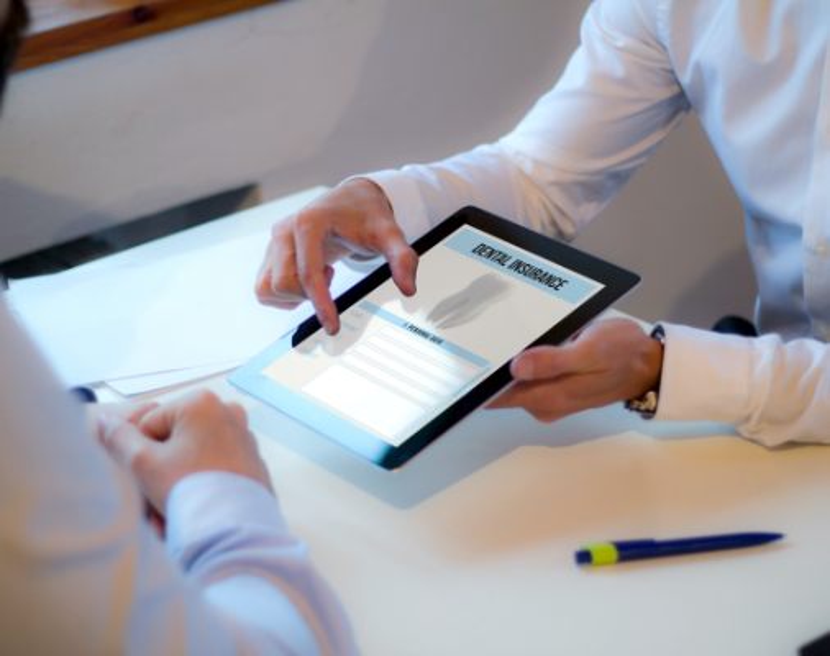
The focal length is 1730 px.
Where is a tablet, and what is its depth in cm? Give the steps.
Location: (433, 335)
Edge pixels: (282, 410), (591, 256)
Size in pixels = √((591 - 282)² + (410 - 256)²) = 345 px
True size ≈ 23.3 cm
Depth = focal length × true size / size in pixels = 1730 × 23.3 / 345 = 116.8 cm
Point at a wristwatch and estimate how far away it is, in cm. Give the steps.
Location: (652, 394)
Edge pixels: (642, 417), (660, 325)
Size in pixels = √((660 - 642)² + (417 - 325)²) = 94 px
True size ≈ 6.4 cm
Depth = focal length × true size / size in pixels = 1730 × 6.4 / 94 = 117.8 cm
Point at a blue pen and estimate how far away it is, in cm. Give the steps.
Location: (668, 546)
Edge pixels: (574, 556), (783, 537)
Size in pixels = √((783 - 574)² + (556 - 537)²) = 210 px
True size ≈ 13.1 cm
Depth = focal length × true size / size in pixels = 1730 × 13.1 / 210 = 107.9 cm
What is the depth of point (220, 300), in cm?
131.8
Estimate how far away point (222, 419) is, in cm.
101.7
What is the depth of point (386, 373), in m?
1.150
